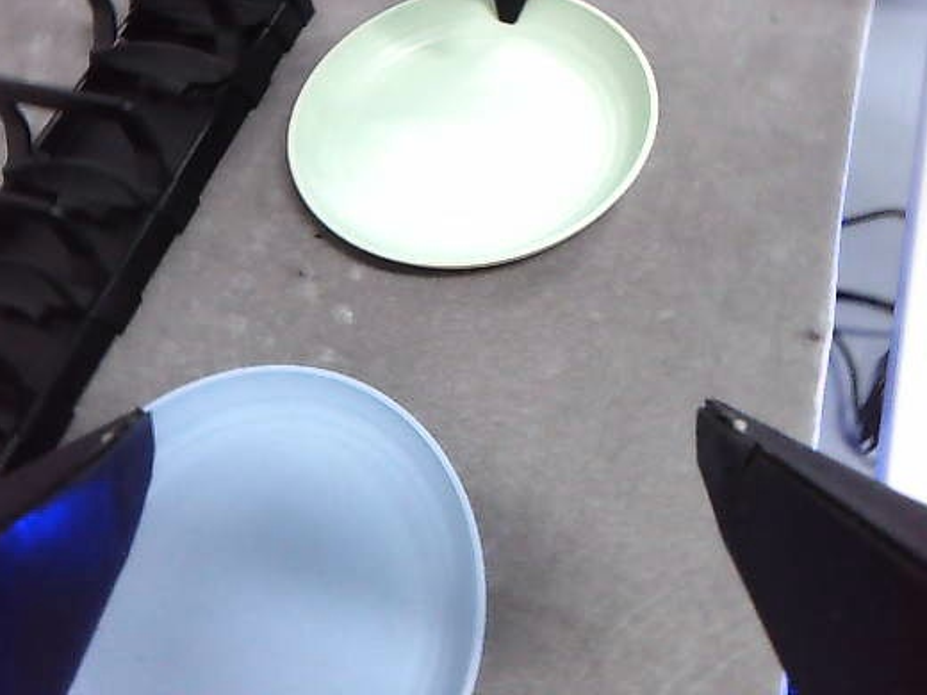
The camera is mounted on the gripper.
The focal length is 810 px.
**The blue plate at (291, 544) closer than 14 cm to the fingertips? Yes or no?**
No

